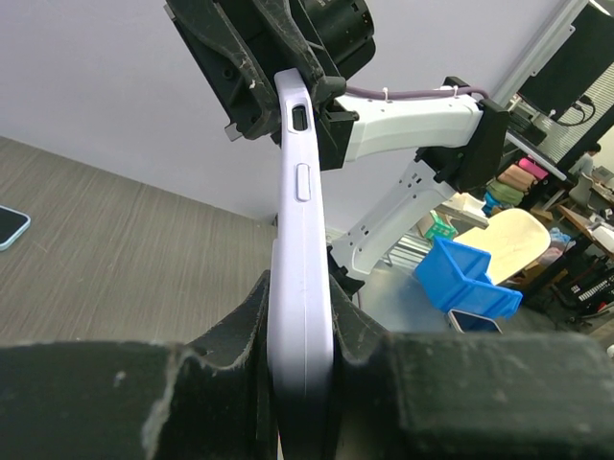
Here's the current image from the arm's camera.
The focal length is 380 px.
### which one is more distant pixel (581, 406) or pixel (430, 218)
Pixel (430, 218).

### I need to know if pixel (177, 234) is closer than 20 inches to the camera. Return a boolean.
False

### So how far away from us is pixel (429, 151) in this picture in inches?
19.9 inches.

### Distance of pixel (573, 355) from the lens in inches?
1.3 inches.

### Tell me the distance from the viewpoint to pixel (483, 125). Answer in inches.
17.2 inches.

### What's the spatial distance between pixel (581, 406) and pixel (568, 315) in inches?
163.4 inches.

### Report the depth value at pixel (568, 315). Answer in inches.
133.0 inches.

